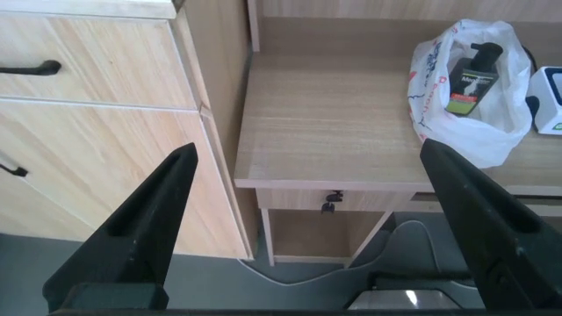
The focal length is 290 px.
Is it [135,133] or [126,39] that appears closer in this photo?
[126,39]

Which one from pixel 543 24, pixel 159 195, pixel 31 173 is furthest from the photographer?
pixel 543 24

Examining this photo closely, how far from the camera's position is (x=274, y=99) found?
543 millimetres

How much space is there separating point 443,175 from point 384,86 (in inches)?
19.68

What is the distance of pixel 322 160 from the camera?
18.48 inches

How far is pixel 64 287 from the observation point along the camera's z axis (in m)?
0.068

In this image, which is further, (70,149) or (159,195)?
(70,149)

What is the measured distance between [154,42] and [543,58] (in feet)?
2.533

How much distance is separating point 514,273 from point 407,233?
1.135m

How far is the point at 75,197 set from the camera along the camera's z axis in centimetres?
66.9

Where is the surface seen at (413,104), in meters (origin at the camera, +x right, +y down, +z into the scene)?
(0.228, -0.102, 0.490)

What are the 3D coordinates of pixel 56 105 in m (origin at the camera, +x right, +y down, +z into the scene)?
(-0.304, -0.083, 0.402)

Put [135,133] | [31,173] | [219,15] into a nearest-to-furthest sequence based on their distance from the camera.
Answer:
[219,15], [135,133], [31,173]

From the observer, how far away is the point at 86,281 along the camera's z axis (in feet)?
0.226

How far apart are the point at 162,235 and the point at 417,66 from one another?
0.582 meters

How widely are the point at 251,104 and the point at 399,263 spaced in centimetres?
83.9

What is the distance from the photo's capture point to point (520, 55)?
531 millimetres

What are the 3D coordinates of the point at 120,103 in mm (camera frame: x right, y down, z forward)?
(-207, -82, 386)

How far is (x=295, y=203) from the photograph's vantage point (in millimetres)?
537

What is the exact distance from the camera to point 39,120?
436mm

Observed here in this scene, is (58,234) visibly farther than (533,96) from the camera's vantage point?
Yes

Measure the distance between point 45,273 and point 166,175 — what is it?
129.1 cm

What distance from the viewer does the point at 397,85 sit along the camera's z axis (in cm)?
56.7
